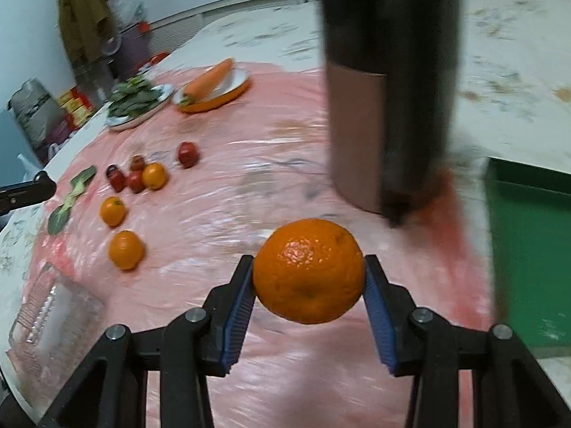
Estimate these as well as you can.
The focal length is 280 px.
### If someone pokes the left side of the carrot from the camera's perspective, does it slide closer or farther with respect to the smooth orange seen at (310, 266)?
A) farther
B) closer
B

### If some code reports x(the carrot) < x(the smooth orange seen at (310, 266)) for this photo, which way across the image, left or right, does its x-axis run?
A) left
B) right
B

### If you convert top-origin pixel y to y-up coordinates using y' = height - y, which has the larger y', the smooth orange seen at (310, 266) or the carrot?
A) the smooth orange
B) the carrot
B

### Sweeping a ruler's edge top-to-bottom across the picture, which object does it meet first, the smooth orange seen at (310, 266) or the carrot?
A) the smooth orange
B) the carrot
B

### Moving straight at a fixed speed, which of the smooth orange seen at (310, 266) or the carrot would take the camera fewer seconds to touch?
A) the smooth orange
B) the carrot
A

